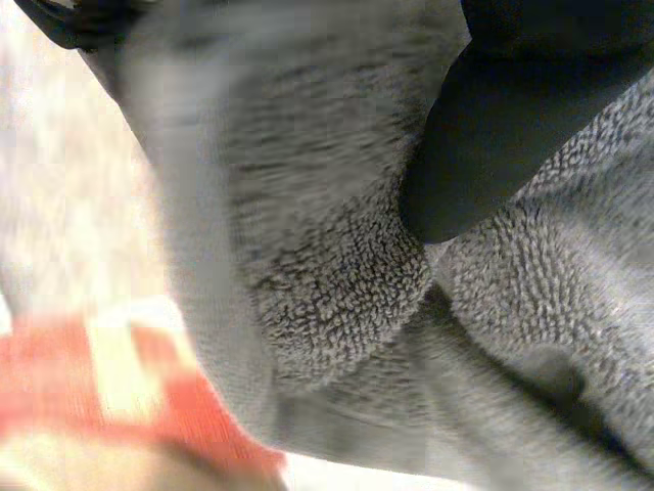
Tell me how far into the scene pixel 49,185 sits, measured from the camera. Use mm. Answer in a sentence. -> The distance from the camera to pixel 49,185 is 588 mm.
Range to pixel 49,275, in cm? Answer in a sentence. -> The range from the camera to pixel 49,275 is 62.7 cm.
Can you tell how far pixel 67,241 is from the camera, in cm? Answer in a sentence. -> Along the camera's viewing axis, pixel 67,241 is 61.7 cm out.
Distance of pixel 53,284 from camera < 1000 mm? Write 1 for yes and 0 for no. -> 1
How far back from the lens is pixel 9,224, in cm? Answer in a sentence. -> The camera is separated from pixel 9,224 by 59.2 cm.
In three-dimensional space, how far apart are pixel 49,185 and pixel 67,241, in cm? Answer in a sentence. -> The real-world distance between pixel 49,185 and pixel 67,241 is approximately 8.8 cm.
